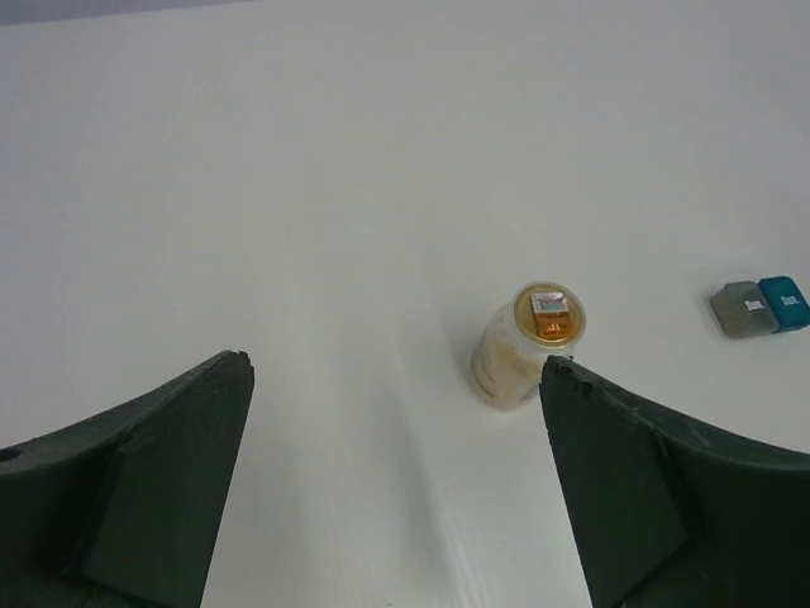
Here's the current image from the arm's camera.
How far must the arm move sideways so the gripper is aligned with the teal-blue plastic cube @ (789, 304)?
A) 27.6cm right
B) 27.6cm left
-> A) 27.6cm right
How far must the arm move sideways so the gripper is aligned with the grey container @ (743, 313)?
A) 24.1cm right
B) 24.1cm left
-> A) 24.1cm right
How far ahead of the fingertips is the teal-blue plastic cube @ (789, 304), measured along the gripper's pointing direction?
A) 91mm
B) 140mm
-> B) 140mm
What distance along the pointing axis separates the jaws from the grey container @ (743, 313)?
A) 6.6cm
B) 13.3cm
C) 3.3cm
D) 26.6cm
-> B) 13.3cm
